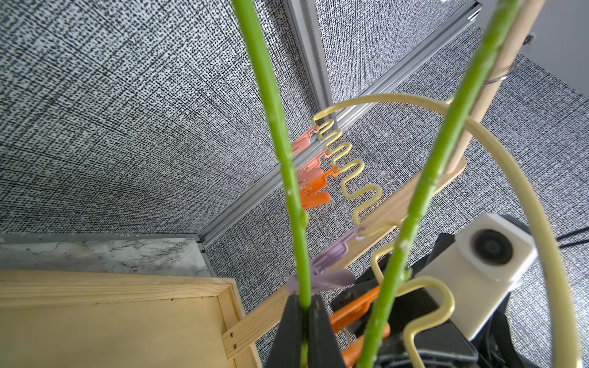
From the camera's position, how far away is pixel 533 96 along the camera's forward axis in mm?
487

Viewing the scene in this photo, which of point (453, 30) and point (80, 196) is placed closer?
point (80, 196)

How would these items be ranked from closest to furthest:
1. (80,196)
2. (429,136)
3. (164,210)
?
1. (80,196)
2. (164,210)
3. (429,136)

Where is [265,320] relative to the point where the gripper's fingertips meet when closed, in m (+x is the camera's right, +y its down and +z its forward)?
(-0.067, 0.187, 0.297)

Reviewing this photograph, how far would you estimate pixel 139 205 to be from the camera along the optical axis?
37.4 cm

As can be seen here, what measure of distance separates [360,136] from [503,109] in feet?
1.10

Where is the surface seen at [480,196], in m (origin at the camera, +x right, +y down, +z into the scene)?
(0.410, 0.018, 0.468)

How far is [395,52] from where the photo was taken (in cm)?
52.1

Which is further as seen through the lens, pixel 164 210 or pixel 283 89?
pixel 164 210

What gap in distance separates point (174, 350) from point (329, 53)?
0.55m

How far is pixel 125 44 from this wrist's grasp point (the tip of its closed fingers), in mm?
289

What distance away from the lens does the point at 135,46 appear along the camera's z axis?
21.8 cm

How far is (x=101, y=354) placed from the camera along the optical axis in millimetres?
253

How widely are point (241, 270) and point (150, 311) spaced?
0.24 m

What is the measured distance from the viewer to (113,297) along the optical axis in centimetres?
28.9

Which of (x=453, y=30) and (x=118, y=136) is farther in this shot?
(x=453, y=30)

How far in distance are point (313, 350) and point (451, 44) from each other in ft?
2.53

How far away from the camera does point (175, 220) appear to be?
0.47 metres

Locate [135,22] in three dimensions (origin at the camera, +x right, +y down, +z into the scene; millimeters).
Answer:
(-166, -155, 205)

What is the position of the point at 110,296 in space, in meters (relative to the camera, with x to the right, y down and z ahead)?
(-0.263, 0.140, 0.282)

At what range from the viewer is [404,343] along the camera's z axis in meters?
0.12

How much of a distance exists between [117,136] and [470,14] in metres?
0.84

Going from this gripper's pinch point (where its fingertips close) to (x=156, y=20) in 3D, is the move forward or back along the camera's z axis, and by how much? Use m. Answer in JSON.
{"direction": "forward", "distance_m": 0.119}

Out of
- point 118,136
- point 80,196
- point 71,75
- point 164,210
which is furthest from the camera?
point 164,210

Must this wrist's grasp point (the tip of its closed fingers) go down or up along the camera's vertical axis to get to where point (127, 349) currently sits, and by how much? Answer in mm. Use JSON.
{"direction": "down", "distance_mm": 155}

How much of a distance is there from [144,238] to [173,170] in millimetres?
158

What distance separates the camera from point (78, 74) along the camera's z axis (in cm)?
20.8
